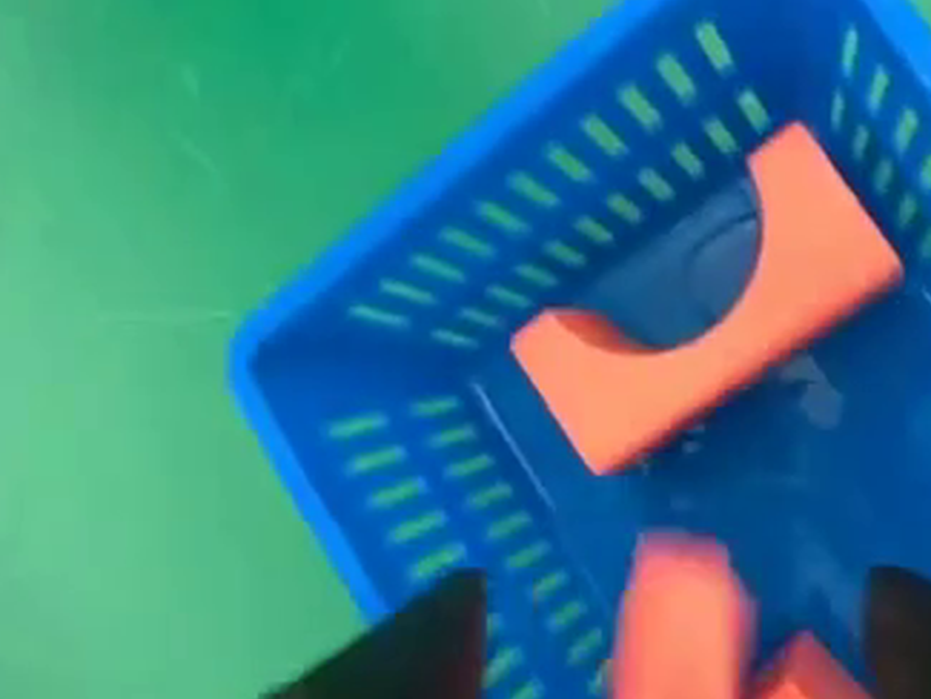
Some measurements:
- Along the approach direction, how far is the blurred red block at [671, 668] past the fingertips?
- 30 mm
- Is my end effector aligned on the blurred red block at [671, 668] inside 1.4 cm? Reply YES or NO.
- NO
